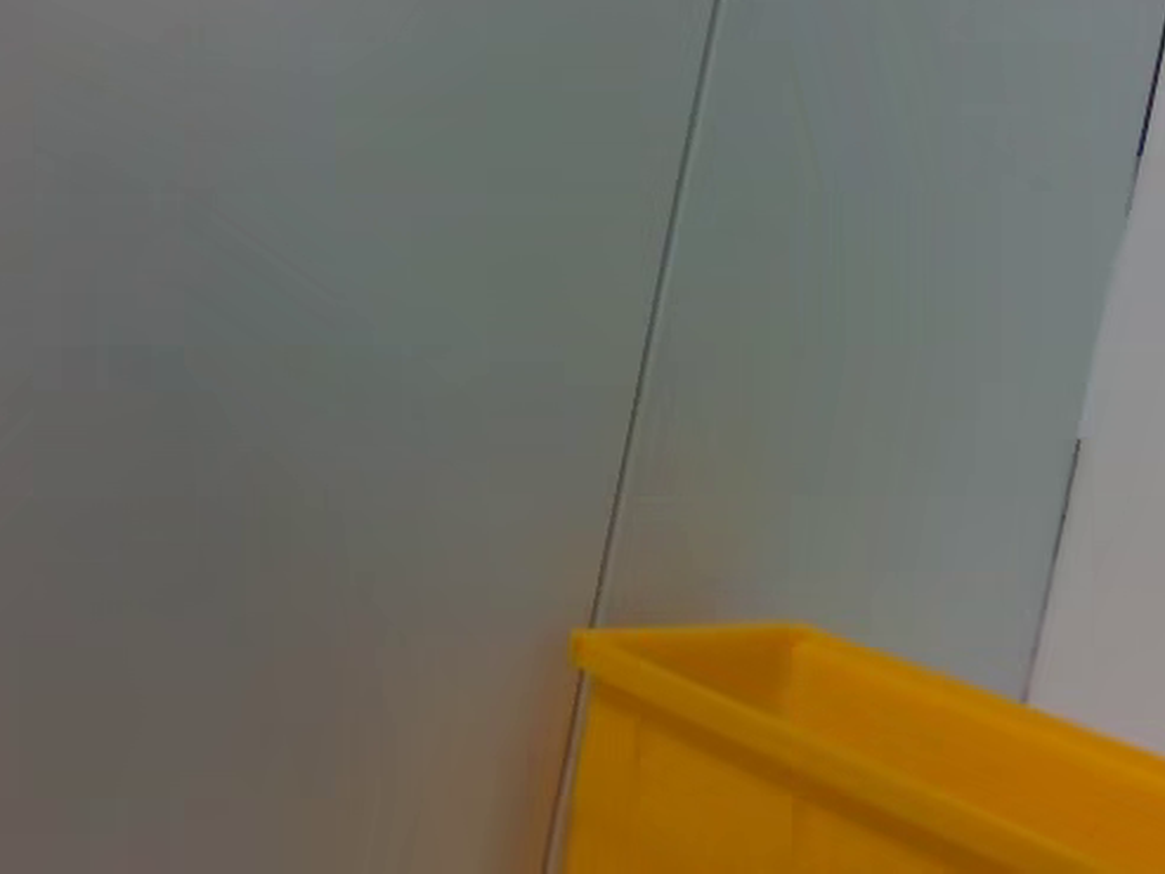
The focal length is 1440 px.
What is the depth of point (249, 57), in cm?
38.7
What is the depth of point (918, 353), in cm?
66.7
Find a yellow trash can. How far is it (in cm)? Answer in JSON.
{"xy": [842, 757], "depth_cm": 41.6}
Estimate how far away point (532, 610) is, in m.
0.505
